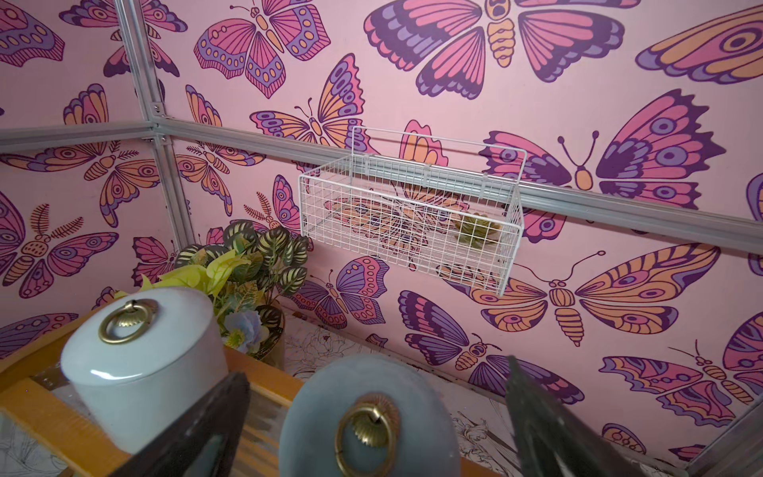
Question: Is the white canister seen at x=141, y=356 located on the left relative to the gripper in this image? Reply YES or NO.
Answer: YES

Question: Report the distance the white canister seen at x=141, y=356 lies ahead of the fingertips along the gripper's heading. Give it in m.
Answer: Roughly 0.04 m

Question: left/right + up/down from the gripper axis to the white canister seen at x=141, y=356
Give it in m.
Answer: Left by 0.13 m and down by 0.04 m

